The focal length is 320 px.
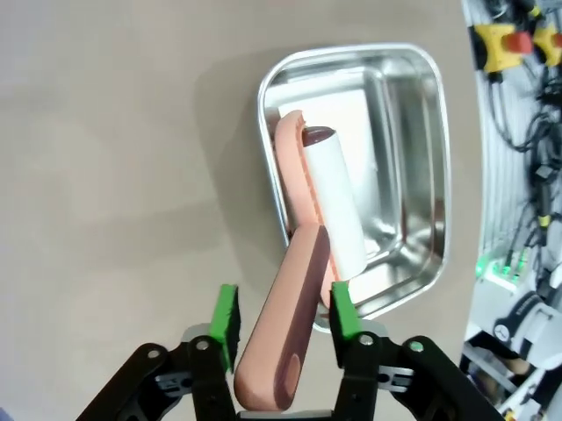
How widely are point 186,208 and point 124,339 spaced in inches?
5.02

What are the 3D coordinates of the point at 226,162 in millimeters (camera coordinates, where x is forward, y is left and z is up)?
(214, 37, 36)

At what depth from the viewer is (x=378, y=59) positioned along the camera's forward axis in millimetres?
192

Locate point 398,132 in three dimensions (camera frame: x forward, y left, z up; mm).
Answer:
(235, -93, 65)

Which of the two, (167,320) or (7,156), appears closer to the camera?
(7,156)

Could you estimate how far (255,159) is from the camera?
0.721 feet

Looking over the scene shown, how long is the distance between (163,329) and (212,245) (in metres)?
0.09

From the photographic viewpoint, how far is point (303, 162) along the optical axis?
0.17 meters

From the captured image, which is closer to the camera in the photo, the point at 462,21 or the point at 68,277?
the point at 68,277

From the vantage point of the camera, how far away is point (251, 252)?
0.24 m

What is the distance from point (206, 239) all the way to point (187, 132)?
3.07 inches

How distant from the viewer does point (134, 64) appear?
0.572 ft

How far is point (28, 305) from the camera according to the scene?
0.635ft

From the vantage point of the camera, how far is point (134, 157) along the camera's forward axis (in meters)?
0.19

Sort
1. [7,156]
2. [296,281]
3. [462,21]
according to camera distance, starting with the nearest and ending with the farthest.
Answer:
[296,281], [7,156], [462,21]

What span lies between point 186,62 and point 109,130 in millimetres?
67

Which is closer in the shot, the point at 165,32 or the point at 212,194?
the point at 165,32

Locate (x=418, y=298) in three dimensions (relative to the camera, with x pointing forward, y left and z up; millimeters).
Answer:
(321, -152, -92)

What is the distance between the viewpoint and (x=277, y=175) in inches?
6.75

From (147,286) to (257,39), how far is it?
195 mm

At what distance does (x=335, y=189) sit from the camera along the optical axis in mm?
186

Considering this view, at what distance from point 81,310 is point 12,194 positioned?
0.10m

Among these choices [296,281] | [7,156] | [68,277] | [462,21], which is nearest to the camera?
[296,281]
